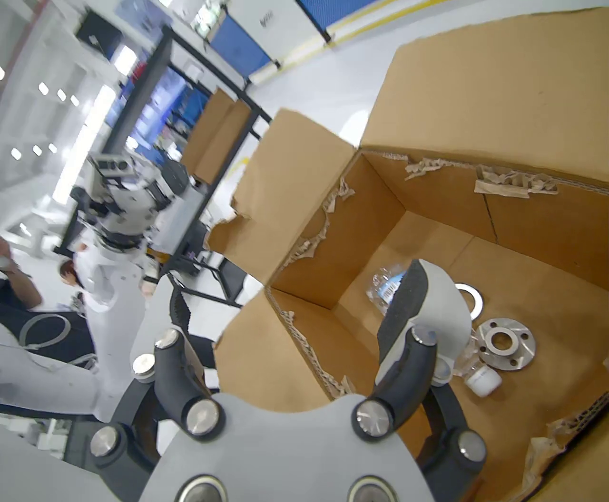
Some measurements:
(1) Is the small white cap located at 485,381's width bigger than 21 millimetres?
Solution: yes
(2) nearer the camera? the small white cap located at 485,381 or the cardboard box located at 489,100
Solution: the cardboard box
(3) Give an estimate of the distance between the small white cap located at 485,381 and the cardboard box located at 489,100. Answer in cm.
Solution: roughly 27.0 centimetres
